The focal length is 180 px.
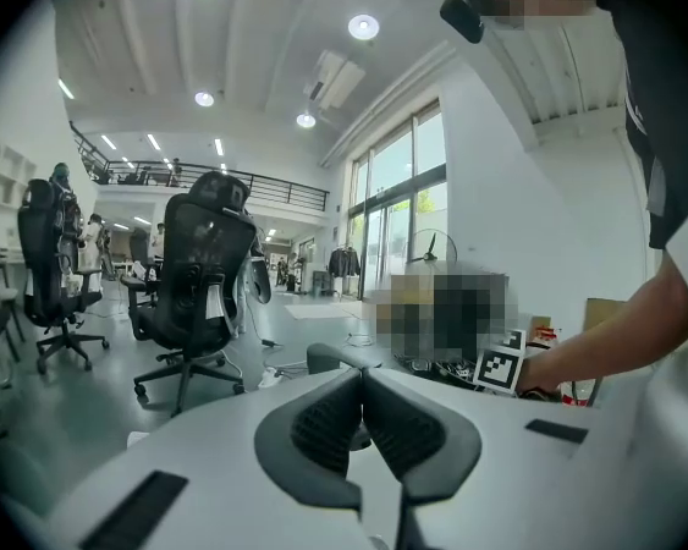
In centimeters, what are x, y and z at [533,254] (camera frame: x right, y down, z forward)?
(216.5, -25.0, 151.9)

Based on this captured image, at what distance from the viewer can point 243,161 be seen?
5401mm

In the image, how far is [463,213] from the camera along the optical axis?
2.368 meters

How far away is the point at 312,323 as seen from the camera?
9.159 ft

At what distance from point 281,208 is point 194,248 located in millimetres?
6070

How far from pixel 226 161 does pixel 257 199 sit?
1716mm

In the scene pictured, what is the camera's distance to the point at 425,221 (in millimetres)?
3453

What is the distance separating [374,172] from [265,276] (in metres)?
4.789

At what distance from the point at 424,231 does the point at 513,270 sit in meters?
1.882

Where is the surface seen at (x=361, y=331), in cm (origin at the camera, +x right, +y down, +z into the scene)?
(23.5, 80.4, 253.3)

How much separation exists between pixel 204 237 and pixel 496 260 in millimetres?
2849

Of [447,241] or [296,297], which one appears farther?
[296,297]

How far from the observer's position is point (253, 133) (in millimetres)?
5267

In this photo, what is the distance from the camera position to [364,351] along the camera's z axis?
1879 mm

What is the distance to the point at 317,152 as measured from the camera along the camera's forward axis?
6561 millimetres

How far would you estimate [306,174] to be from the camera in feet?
21.403

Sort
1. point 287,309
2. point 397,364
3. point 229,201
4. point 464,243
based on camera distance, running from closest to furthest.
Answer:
point 229,201 → point 397,364 → point 464,243 → point 287,309

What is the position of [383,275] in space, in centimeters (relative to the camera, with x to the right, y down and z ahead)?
(97.6, 1.4, 456.0)

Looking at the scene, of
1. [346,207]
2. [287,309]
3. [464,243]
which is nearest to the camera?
[464,243]

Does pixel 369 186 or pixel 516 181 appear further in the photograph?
pixel 369 186

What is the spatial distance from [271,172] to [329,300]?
4819 millimetres

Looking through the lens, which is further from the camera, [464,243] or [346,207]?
[346,207]

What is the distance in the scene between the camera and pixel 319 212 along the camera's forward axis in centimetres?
683.8
